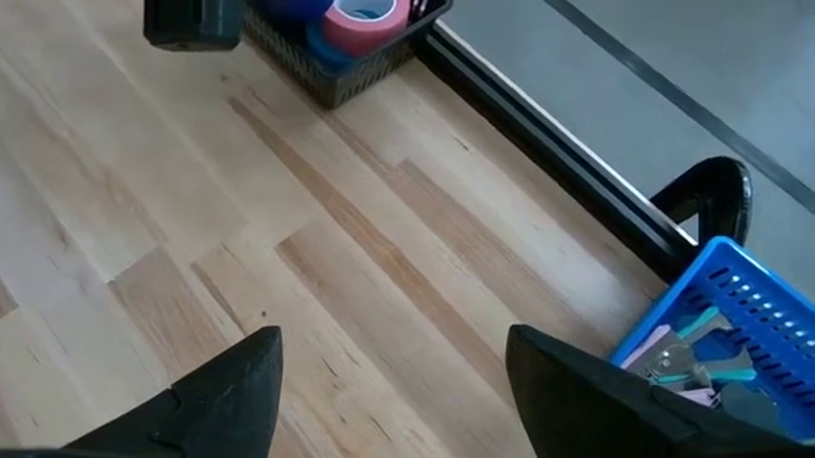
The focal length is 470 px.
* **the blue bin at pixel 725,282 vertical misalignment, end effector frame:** 2.0 inches down.
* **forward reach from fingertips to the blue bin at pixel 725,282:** 6.1 inches.
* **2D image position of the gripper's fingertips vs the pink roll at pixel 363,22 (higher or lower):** Lower.
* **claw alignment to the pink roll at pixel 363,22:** 0.3 inches left and 3.7 inches up.
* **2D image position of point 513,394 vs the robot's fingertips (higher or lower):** Lower.
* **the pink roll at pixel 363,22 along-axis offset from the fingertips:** 9.7 inches.
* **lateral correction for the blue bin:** 8.0 inches right.
